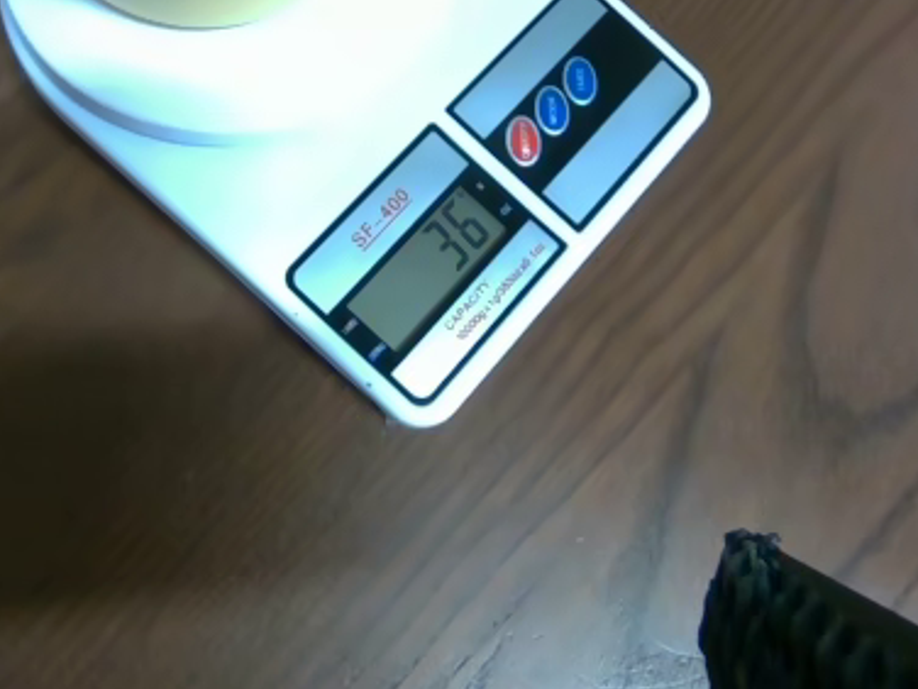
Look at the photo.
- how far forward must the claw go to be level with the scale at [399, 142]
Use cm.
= 16.5
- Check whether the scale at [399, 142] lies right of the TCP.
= Yep.
